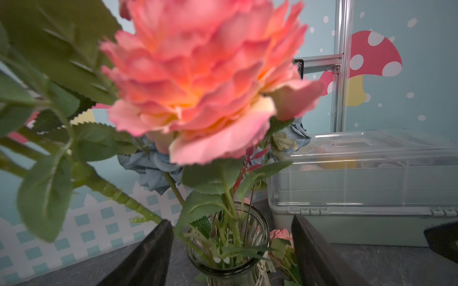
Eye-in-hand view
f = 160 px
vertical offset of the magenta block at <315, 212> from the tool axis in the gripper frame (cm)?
can't see any magenta block

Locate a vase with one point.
<230, 273>

